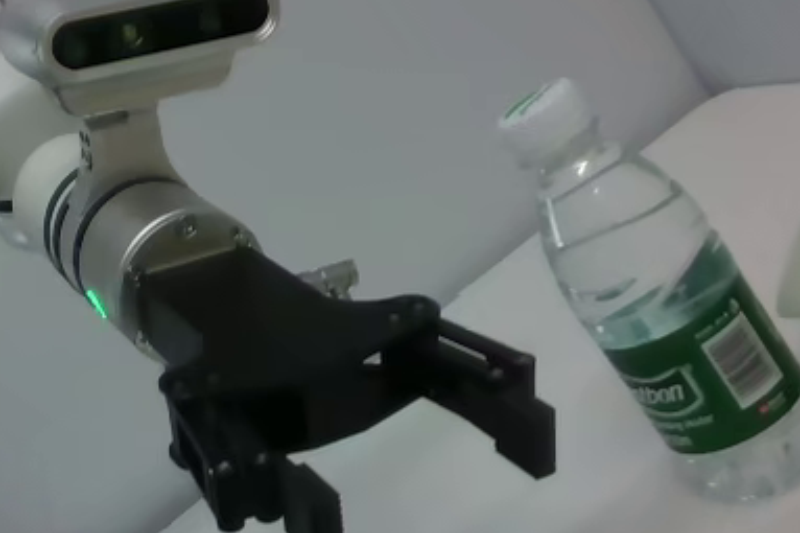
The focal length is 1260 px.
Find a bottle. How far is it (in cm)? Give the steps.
Pixel: (665, 310)
Endpoints: (525, 100), (793, 483)
Size in the image = sqrt((793 - 525)**2 + (483 - 100)**2) = 467 px
Physical size ~ 17.8 cm
Depth = focal length * physical size / size in the image = 1260 * 17.8 / 467 = 48.0 cm
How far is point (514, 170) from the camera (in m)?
0.928
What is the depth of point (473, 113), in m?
0.917
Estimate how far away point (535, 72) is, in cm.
92.2
